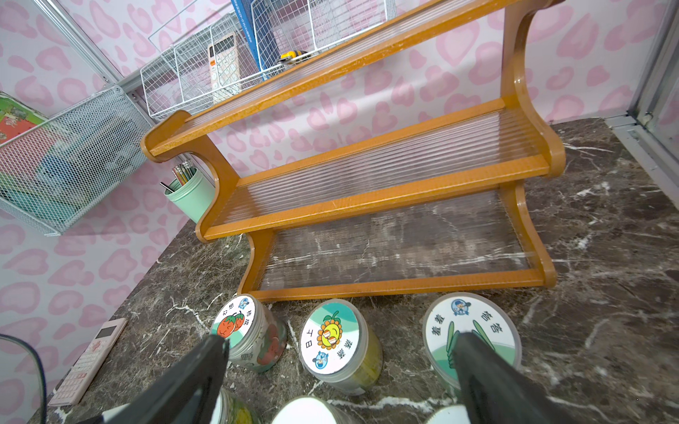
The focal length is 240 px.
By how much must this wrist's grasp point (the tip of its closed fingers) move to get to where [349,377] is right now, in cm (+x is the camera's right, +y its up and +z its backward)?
(1.4, -12.7, -17.9)

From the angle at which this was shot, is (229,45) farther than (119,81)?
No

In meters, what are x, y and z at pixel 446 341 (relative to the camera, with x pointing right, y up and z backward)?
(0.109, -0.119, -0.235)

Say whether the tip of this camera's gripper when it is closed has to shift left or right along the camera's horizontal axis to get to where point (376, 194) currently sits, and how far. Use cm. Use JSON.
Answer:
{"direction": "right", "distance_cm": 4.9}

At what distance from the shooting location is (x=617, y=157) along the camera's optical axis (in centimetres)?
38.0

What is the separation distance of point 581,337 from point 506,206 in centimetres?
18.7

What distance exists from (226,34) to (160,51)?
264 millimetres

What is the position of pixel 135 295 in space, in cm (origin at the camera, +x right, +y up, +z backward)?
(-56.6, -21.8, -66.6)

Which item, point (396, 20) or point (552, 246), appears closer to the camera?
point (396, 20)

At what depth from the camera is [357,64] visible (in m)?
0.230

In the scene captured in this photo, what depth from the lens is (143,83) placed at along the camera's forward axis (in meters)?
0.677

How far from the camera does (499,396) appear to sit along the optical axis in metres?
0.069

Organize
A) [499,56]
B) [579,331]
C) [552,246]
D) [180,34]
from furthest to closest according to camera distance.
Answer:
[180,34], [499,56], [552,246], [579,331]

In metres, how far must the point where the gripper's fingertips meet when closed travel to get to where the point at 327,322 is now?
0.218

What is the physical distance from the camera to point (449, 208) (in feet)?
1.440

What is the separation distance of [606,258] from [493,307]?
199mm

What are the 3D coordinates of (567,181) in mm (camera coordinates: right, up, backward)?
(376, 47, -387)

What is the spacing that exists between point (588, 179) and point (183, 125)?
2.174ft

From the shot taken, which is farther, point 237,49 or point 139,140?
point 139,140

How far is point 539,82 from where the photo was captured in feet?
1.545

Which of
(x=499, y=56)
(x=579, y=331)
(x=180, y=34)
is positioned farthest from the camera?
(x=180, y=34)

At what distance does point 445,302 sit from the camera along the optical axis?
0.260m

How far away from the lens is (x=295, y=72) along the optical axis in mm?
312

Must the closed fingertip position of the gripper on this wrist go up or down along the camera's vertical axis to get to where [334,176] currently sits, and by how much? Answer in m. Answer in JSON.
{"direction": "up", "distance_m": 0.104}

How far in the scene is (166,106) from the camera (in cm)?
73.7

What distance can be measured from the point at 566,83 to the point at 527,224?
1.117 ft

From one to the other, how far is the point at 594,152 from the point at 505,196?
17.7 centimetres
